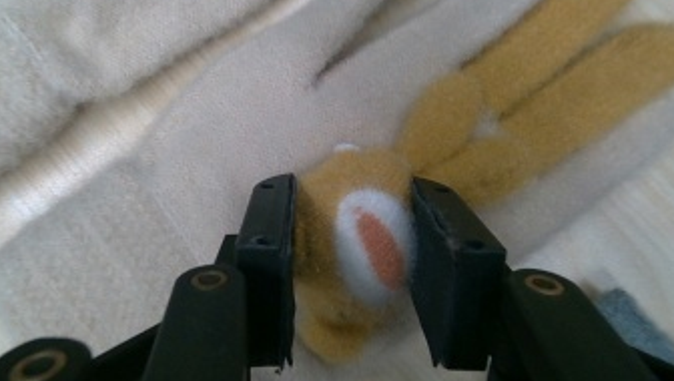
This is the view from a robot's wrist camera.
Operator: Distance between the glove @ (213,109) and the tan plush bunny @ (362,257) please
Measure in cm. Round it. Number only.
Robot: 7
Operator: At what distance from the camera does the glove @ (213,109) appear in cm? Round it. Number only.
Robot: 13
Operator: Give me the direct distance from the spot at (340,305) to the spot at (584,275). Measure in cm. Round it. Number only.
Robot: 8
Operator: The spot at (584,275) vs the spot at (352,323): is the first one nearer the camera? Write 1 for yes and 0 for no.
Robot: 0
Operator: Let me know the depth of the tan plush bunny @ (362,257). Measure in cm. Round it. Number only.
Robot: 9
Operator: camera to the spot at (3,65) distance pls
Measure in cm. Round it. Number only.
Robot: 12
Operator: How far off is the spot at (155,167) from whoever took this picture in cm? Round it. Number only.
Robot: 12
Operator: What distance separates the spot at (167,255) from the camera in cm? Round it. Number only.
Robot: 12
